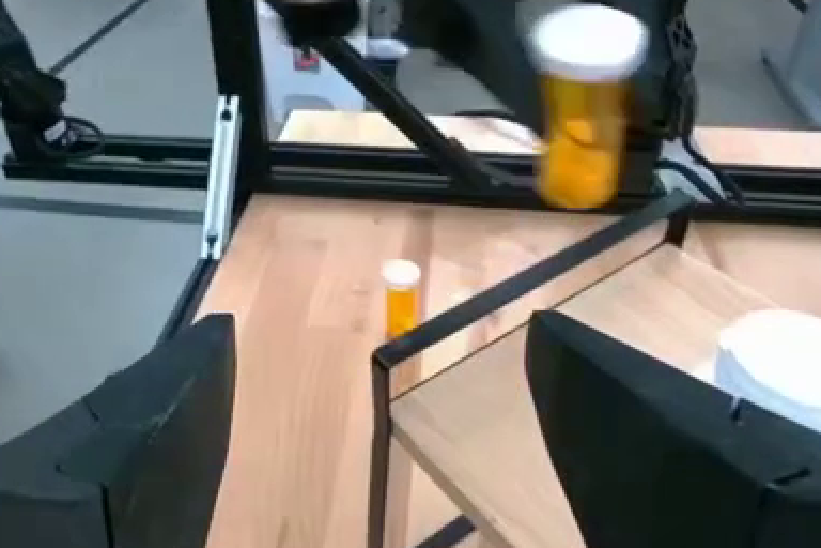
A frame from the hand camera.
Left or right of the gripper: the white cap at (589, 35)? right
How much should the hand move up or down, in its own frame, to line up with the white cap at (589, 35)? (in cm) Spell it out. up: four centimetres
What's the range from the camera to the white cap at (589, 35)? (in cm) Spell it out. eighteen centimetres
